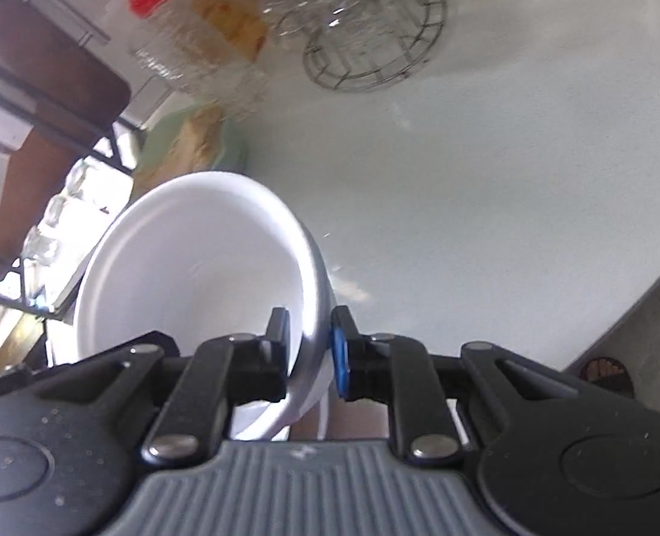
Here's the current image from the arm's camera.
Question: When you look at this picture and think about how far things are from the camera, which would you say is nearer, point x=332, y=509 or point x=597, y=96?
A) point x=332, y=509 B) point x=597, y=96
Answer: A

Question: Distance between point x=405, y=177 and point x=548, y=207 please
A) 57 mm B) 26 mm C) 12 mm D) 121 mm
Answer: D

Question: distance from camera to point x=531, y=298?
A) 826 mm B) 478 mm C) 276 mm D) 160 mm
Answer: C

